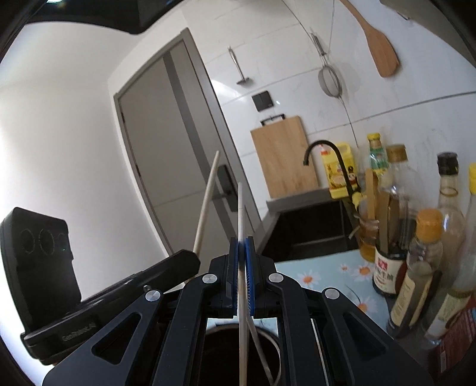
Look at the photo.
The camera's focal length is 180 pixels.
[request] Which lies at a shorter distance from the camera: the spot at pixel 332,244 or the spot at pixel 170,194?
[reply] the spot at pixel 332,244
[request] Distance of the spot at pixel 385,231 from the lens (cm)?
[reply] 19.7 centimeters
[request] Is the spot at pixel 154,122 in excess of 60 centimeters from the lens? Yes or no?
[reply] yes
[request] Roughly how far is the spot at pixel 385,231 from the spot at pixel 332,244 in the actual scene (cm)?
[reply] 60.1 centimeters
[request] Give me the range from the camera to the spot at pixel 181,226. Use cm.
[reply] 130.1 centimeters
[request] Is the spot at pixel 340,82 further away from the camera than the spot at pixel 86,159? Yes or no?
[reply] no
